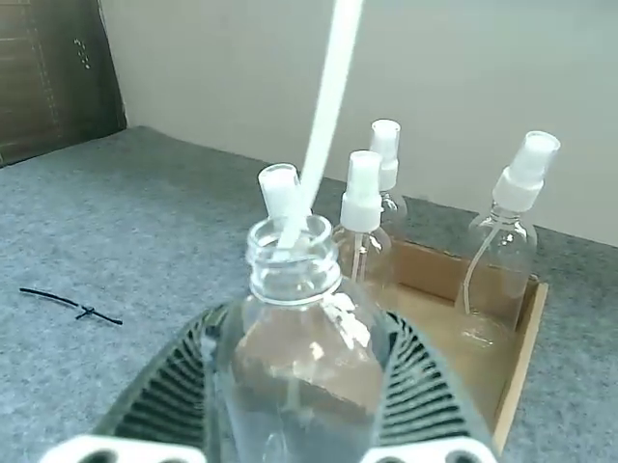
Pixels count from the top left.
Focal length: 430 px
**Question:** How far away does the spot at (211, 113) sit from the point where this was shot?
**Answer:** 24.5 inches

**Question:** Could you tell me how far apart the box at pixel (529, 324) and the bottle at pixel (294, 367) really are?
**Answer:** 8.4 inches

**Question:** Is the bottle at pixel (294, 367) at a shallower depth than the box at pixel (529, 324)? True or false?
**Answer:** True

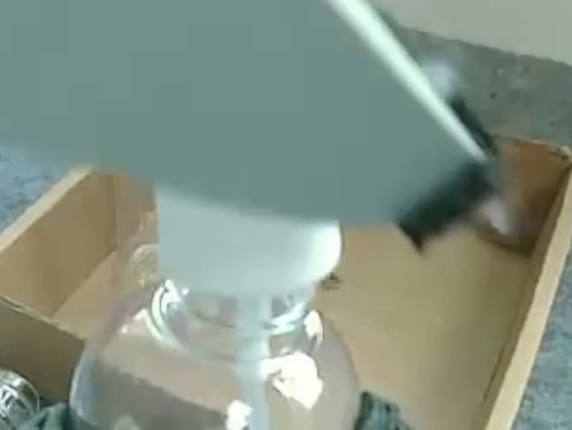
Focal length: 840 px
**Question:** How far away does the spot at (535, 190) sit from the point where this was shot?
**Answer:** 12.5 inches

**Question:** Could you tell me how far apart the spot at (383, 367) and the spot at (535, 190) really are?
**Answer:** 3.7 inches

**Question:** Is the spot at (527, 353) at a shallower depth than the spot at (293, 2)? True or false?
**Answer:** False

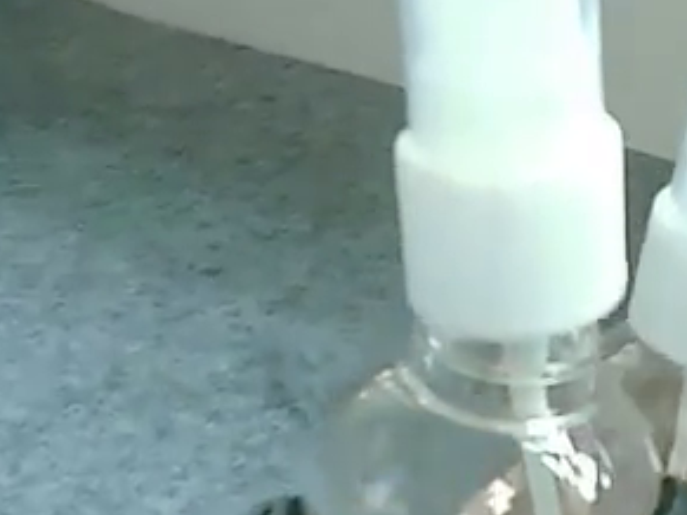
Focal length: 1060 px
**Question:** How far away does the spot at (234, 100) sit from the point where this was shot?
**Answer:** 18.9 inches

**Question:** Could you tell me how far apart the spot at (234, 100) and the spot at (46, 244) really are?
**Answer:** 4.9 inches

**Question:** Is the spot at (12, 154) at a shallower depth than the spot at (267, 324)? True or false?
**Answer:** False

